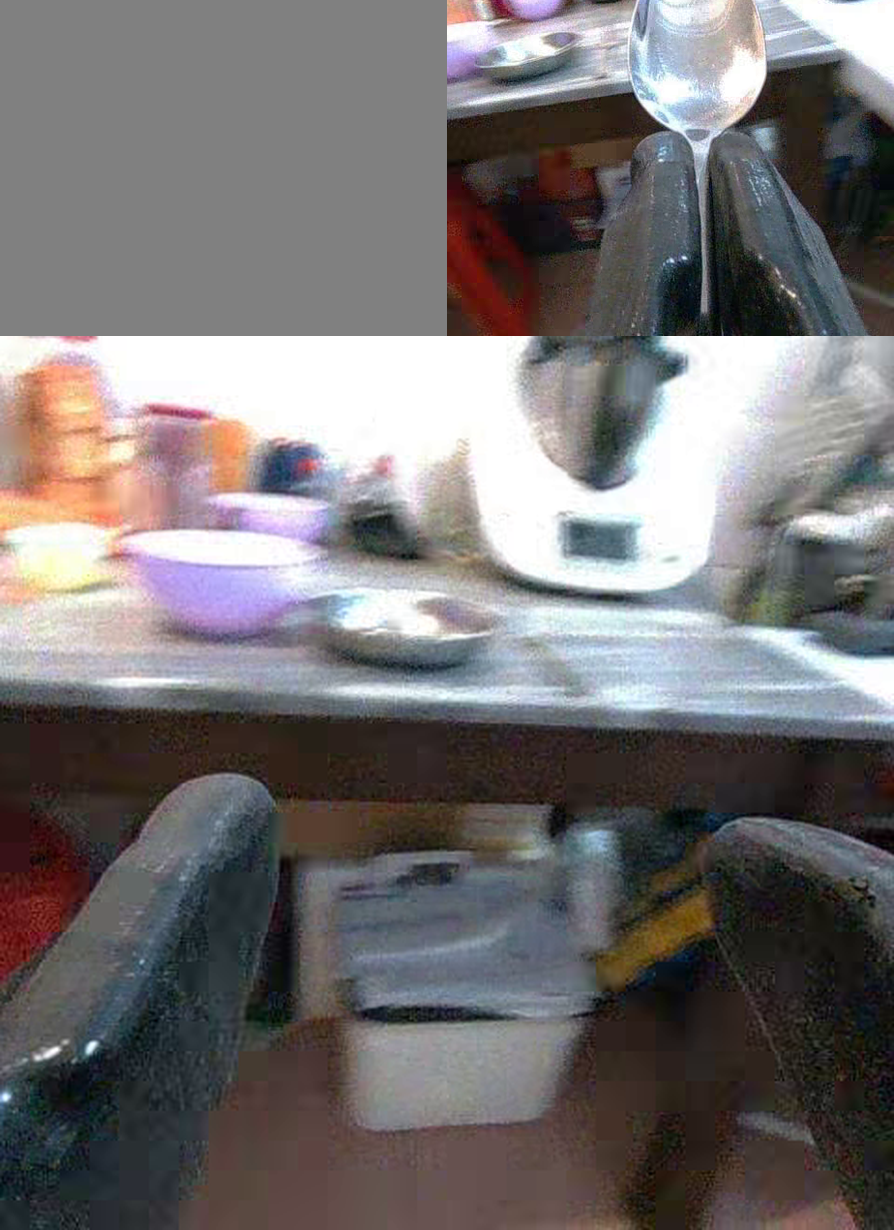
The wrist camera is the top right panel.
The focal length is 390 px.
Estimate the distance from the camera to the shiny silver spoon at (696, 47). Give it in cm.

around 11.3 centimetres

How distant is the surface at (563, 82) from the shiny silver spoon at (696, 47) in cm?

around 41.0 centimetres

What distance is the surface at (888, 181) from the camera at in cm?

around 94.1 centimetres

